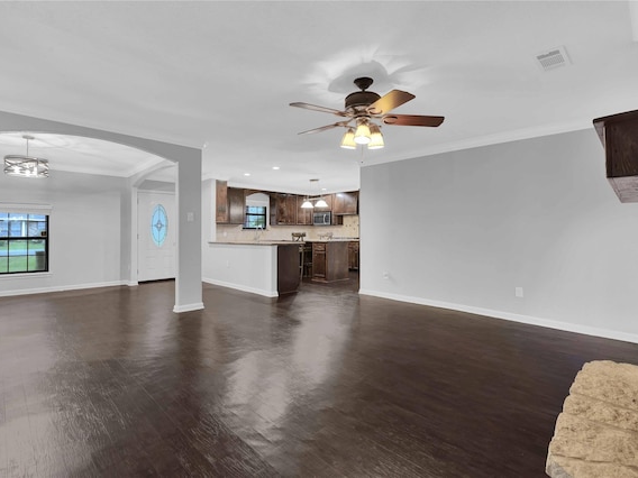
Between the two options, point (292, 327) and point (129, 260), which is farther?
point (129, 260)

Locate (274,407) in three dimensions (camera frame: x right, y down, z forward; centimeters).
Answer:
(-29, 111, 229)

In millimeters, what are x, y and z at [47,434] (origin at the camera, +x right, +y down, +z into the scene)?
(-1552, 1123, 2018)

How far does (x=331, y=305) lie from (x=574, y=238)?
333 cm

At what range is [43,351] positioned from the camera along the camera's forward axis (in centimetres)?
342

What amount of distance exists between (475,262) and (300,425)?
370 centimetres

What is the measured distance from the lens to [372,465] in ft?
5.64

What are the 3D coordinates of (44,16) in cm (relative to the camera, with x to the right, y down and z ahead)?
(-172, -140, 221)

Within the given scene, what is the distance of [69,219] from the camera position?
7.01 metres

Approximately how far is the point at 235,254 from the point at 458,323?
458cm

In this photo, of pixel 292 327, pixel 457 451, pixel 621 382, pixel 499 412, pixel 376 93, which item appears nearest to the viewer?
pixel 621 382

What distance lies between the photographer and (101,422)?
7.01 feet

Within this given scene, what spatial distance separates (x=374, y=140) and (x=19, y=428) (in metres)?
3.22

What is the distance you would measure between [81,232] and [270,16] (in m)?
6.86

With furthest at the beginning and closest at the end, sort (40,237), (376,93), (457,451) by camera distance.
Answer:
(40,237)
(376,93)
(457,451)

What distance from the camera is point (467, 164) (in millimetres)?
4926

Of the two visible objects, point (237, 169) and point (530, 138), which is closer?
point (530, 138)

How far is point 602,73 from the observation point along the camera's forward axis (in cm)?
286

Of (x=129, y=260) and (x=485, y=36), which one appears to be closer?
(x=485, y=36)

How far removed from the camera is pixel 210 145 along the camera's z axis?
5.31 meters

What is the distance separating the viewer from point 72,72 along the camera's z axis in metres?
2.93

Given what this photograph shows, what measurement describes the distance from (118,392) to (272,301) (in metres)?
3.37

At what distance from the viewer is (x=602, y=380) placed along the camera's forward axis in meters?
1.50
